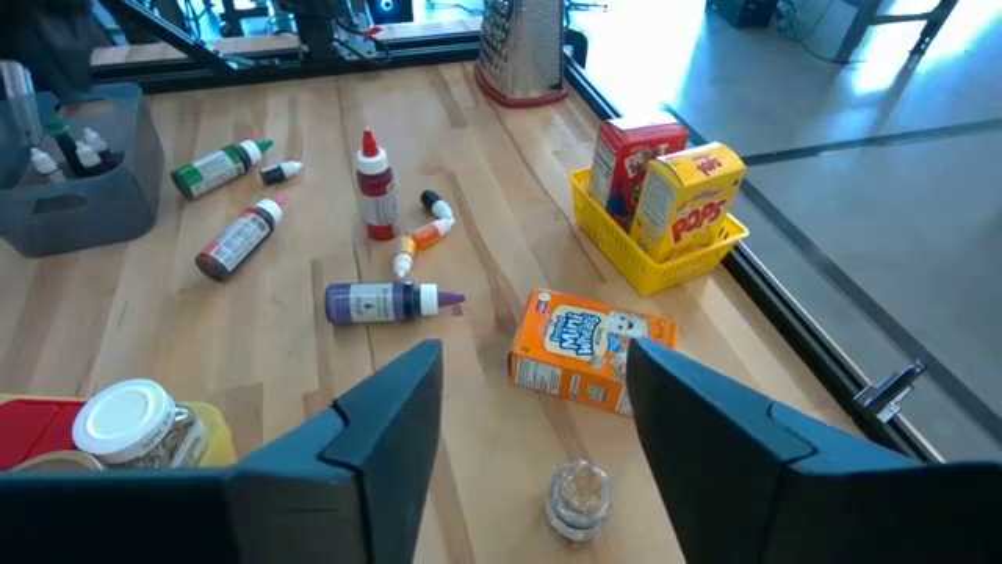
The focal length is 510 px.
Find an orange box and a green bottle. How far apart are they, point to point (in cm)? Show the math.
Orange box: pixel (575, 331), depth ≈ 40.6 cm
Green bottle: pixel (204, 174), depth ≈ 56.2 cm
Offset across the image ≈ 41.8 cm
Depth offset = 56.2 - 40.6 = 15.6 cm
Total distance = √(offset across the image² + depth offset²) = √(41.8² + 15.6²) = 44.6 cm
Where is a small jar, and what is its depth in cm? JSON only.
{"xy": [141, 431], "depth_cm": 26.8}
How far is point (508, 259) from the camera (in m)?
0.52
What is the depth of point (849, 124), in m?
2.43
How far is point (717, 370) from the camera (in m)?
0.43
